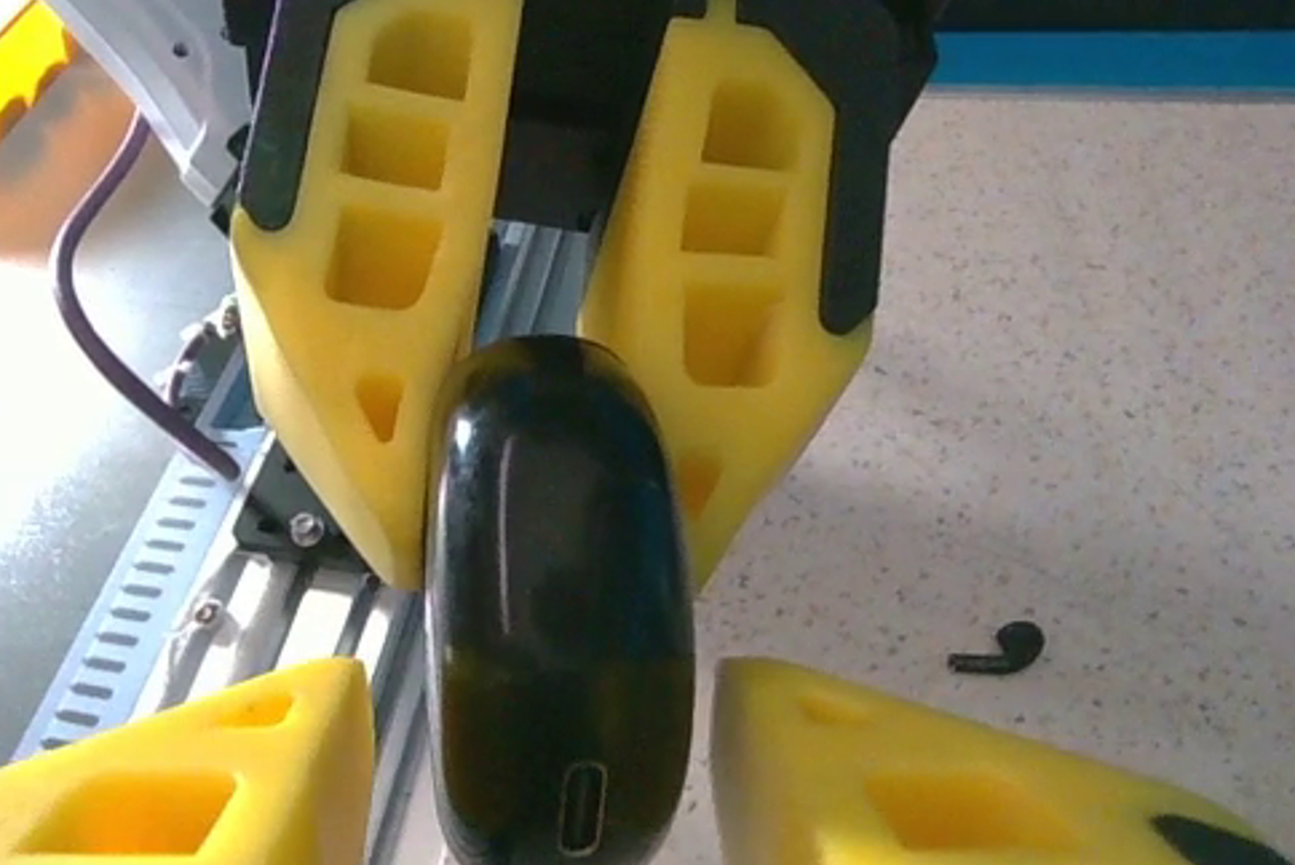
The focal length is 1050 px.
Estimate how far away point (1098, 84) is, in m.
0.591
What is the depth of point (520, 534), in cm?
8.0
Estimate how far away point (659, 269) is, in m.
0.107
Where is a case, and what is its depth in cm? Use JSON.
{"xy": [557, 660], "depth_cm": 7.6}
